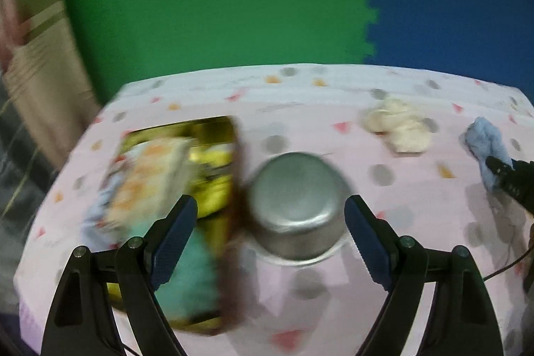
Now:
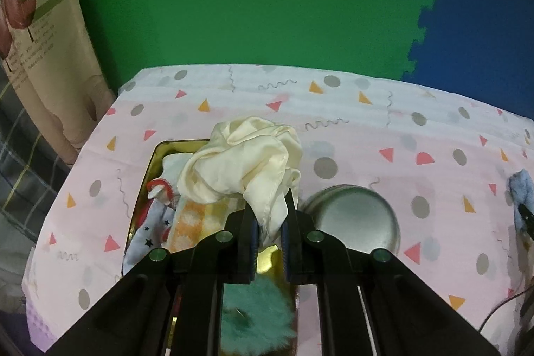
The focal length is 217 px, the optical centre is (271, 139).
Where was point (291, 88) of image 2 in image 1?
[251, 82]
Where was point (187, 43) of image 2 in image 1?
[162, 55]
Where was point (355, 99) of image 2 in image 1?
[310, 84]
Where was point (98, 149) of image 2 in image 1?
[84, 151]
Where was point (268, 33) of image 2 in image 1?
[229, 37]
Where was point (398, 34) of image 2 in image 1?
[349, 19]
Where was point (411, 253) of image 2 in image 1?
hidden
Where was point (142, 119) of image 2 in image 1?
[122, 123]
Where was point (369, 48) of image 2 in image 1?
[323, 36]
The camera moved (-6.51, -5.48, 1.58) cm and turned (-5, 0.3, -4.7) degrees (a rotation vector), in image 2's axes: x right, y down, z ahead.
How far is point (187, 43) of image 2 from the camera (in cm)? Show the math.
In image 1: (162, 55)
Lens distortion: too large to triangulate
Estimated depth ≈ 41.3 cm
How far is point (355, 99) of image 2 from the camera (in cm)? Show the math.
In image 1: (310, 84)
Lens distortion: too large to triangulate
Estimated depth ≈ 34.3 cm
